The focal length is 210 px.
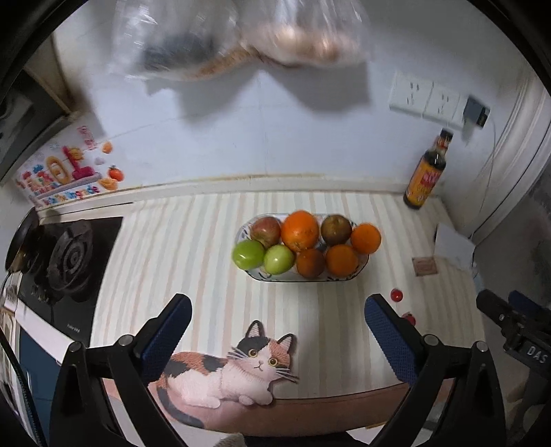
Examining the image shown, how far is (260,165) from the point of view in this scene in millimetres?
481

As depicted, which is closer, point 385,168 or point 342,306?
point 342,306

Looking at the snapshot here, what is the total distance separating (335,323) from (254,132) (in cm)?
40.8

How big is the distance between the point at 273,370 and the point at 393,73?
579 mm

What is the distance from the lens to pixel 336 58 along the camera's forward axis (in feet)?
0.63

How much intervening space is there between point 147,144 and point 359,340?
2.020ft

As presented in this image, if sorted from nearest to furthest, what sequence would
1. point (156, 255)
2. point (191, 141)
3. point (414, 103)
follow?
point (414, 103), point (191, 141), point (156, 255)

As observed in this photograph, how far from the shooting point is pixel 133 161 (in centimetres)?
43.6

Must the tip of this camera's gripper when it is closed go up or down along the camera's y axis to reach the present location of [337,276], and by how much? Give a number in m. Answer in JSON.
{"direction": "down", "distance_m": 0.043}

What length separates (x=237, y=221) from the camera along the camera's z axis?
1.593 ft

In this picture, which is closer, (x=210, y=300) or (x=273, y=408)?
(x=273, y=408)

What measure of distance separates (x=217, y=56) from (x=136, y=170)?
0.40 meters

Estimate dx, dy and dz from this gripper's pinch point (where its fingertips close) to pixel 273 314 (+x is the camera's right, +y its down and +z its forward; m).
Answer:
(-0.006, 0.113, 0.237)

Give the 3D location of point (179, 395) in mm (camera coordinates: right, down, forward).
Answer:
(-180, 301, 274)

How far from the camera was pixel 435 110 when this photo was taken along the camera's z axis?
29.9 cm

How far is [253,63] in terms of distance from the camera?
10.70 inches

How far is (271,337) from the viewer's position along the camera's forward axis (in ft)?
1.13

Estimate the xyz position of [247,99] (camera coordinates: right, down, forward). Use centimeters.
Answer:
(-5.4, -25.2, 33.5)

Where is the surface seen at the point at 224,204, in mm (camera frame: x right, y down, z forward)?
(-131, -73, 516)

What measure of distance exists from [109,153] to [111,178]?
105 millimetres

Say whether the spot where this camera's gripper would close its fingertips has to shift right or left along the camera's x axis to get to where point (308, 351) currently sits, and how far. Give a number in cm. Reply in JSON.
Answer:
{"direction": "right", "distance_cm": 5.6}

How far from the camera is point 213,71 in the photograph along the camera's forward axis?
0.25 metres

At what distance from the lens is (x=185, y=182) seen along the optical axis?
1.677 feet

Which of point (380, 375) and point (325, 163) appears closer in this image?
point (380, 375)

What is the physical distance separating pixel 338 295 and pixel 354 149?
32.0 centimetres

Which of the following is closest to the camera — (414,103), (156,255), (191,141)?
(414,103)

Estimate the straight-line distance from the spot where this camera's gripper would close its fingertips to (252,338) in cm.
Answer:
26.6
